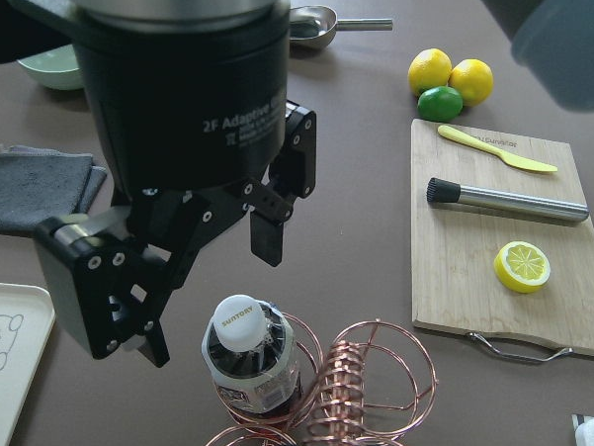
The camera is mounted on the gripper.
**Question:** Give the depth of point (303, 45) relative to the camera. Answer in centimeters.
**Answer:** Maybe 76.5 cm.

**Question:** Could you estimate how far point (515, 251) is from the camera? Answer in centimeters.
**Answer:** Somewhere near 53.9 cm.

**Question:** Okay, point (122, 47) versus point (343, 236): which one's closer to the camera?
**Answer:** Point (122, 47), it seems.

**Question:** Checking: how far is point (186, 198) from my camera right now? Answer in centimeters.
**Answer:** 20.1 cm from the camera.

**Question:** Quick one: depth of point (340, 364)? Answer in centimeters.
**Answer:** About 38.6 cm.

